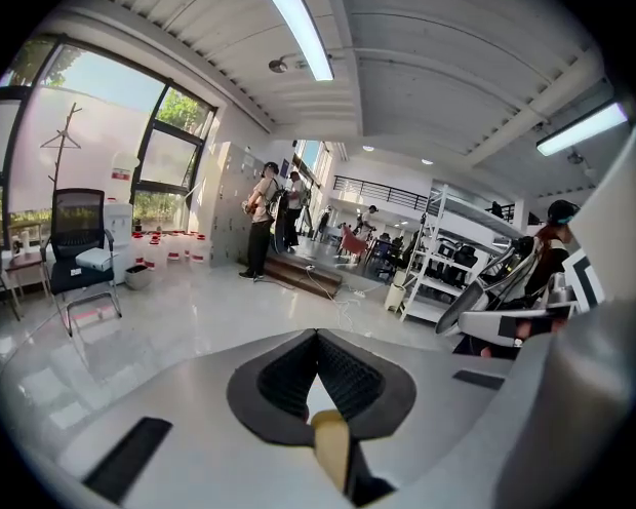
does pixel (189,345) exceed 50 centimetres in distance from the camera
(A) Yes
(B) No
A
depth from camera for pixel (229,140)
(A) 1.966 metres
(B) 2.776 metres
A
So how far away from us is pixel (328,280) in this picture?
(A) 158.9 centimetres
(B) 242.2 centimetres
B
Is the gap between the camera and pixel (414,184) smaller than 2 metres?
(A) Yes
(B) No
B
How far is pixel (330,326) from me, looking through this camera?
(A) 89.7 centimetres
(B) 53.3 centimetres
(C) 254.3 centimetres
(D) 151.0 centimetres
D
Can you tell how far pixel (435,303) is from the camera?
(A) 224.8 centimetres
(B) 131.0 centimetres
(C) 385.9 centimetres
A
